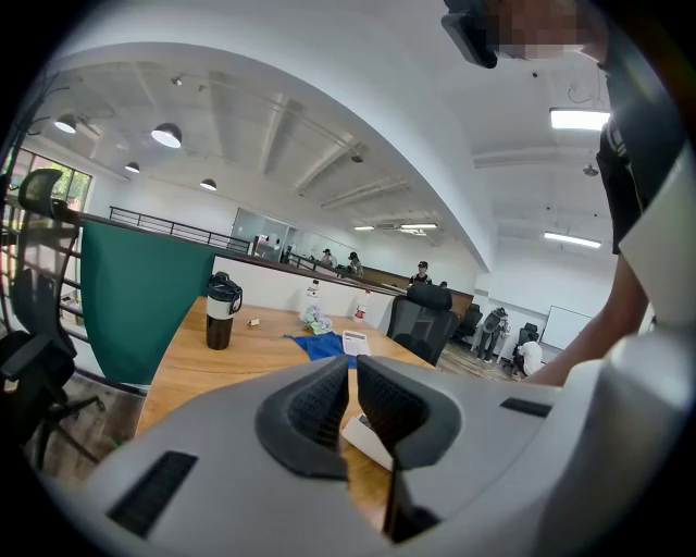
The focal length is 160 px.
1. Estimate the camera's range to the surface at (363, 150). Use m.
~2.771 meters.
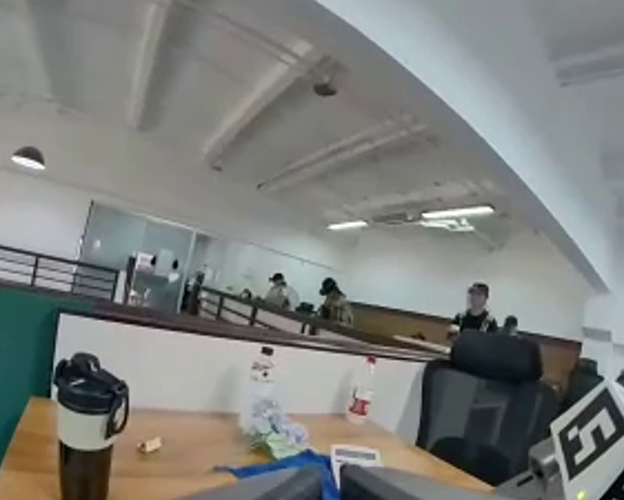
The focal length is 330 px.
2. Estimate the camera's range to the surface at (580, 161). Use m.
~2.604 meters.
